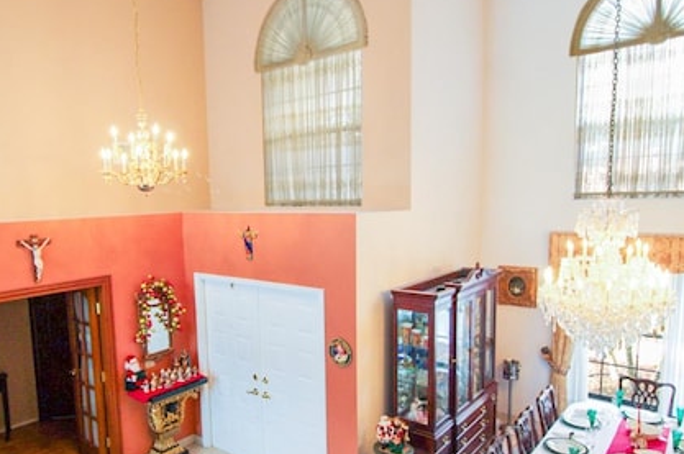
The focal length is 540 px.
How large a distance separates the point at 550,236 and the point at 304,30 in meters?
4.11

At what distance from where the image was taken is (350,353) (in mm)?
5370

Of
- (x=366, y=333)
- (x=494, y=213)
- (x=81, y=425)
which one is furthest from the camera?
(x=494, y=213)

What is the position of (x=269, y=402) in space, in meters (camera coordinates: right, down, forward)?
(-0.85, 2.07, 6.17)

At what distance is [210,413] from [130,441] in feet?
3.58

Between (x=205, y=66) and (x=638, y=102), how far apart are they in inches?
224

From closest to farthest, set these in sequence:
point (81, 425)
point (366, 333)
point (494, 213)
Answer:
point (366, 333)
point (81, 425)
point (494, 213)

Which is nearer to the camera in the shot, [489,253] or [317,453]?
[317,453]

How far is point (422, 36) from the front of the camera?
6384 mm

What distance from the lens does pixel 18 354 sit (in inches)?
293

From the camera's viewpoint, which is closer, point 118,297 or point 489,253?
point 118,297

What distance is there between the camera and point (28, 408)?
7.55 metres

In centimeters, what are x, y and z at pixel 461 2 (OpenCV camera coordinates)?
(141, -272, 712)

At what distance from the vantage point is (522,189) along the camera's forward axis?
7.56m

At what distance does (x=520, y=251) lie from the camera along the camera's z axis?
299 inches

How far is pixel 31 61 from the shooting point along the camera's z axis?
6.04m

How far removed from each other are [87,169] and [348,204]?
3.33 metres

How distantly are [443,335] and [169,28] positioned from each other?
220 inches

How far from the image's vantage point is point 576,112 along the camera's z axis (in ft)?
23.6

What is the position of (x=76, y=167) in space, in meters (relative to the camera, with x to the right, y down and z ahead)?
(-3.32, -0.74, 6.47)

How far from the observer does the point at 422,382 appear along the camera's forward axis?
5624 mm

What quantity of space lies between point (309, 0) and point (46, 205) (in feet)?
13.5
